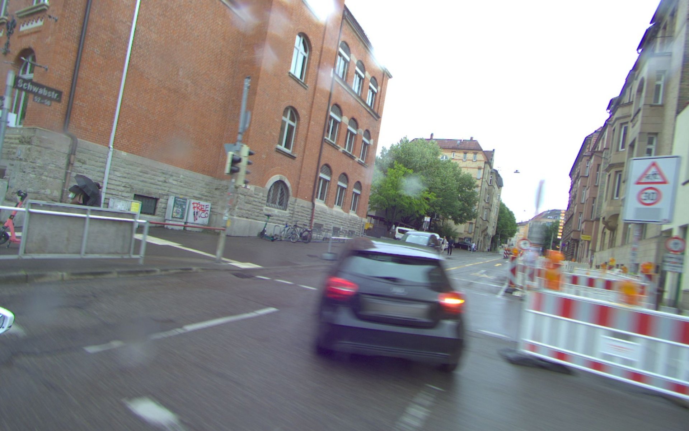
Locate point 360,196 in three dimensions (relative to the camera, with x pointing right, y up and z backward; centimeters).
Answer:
(117, 234, -2989)

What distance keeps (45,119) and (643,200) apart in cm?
1957

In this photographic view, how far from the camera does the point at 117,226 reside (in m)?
7.23

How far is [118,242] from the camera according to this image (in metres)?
7.28

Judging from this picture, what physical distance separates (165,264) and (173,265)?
0.42 m

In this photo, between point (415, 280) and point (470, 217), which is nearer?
point (415, 280)

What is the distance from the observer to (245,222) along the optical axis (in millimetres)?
18057

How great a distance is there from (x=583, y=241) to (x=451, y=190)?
16.2m

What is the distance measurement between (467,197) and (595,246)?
1871 centimetres

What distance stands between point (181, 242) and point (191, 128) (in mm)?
6496

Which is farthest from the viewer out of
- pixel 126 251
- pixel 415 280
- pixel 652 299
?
pixel 652 299

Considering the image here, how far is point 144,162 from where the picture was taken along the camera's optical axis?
1507 centimetres

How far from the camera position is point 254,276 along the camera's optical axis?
914 cm

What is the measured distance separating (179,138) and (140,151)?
196 centimetres

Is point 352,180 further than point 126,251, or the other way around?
point 352,180

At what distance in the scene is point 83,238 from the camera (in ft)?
21.9

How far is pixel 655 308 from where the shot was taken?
31.5ft

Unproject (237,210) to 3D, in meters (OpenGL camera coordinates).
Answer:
(-5.40, 0.69, -17.50)

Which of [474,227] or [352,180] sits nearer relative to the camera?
[352,180]

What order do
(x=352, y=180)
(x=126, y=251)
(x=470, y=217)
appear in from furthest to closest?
(x=470, y=217) → (x=352, y=180) → (x=126, y=251)

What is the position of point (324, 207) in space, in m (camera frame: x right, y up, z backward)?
(-1.48, 1.16, -24.82)

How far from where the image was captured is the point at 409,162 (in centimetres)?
4889

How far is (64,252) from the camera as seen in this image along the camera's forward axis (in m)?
6.43
